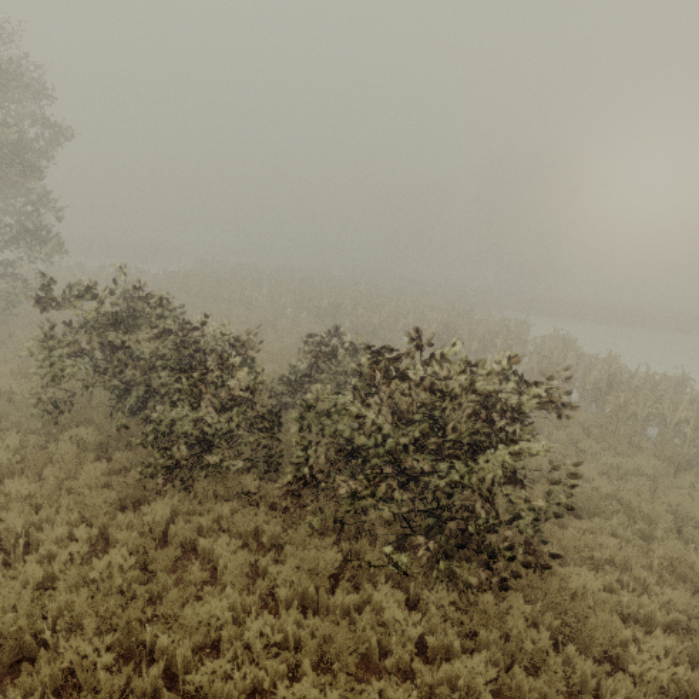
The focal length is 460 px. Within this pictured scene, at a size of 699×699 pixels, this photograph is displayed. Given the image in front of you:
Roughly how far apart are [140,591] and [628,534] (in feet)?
27.3

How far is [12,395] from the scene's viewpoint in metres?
11.6

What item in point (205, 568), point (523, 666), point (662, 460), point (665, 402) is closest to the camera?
point (523, 666)

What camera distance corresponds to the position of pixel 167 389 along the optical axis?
27.9ft

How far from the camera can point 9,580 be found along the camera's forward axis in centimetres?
538

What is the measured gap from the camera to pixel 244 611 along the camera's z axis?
5.93m

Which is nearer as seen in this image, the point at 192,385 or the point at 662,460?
the point at 192,385

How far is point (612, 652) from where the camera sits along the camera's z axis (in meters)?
5.79

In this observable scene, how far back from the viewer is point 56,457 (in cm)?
835

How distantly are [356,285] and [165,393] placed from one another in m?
31.5

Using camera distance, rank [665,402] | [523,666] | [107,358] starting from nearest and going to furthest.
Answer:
[523,666] < [107,358] < [665,402]

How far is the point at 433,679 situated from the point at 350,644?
98 cm

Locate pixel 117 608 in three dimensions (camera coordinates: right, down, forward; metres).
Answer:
(-2.84, 3.15, 5.42)

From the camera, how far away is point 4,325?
17234 mm

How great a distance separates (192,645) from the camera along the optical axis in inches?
201

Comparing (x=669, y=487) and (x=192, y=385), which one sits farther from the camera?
(x=669, y=487)

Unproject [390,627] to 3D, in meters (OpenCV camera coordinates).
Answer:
(0.49, 3.44, 5.74)

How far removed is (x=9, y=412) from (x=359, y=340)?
859 cm

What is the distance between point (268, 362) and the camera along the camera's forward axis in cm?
1683

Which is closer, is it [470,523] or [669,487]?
[470,523]

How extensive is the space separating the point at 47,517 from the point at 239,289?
22585 mm
